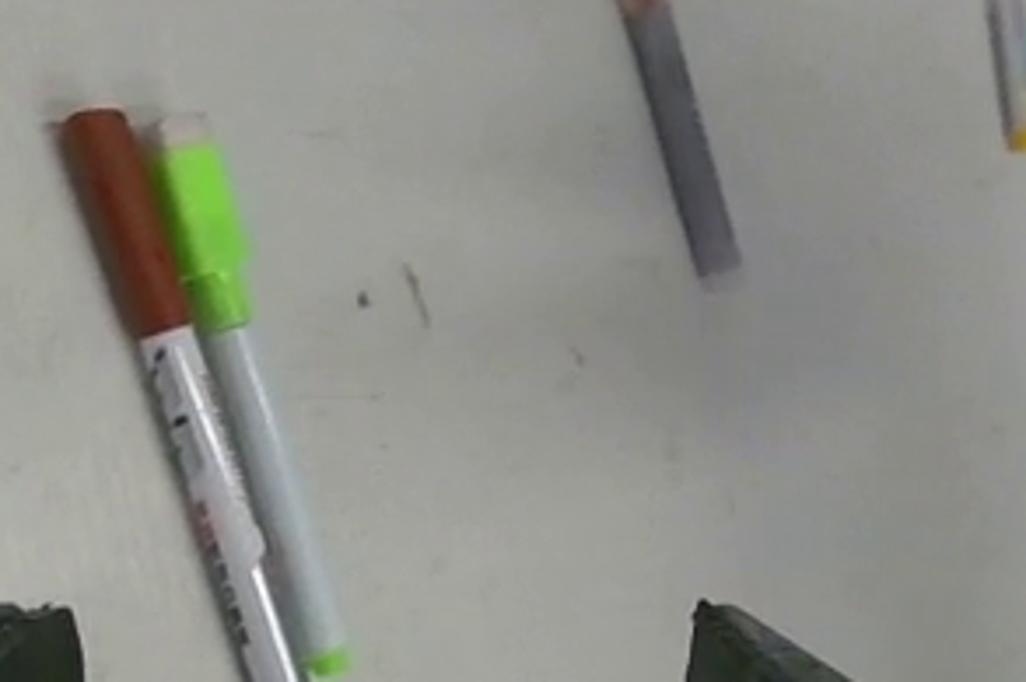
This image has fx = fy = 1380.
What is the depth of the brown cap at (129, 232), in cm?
24.5
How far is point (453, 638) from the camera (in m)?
0.307
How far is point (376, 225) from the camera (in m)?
0.302
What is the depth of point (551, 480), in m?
0.335
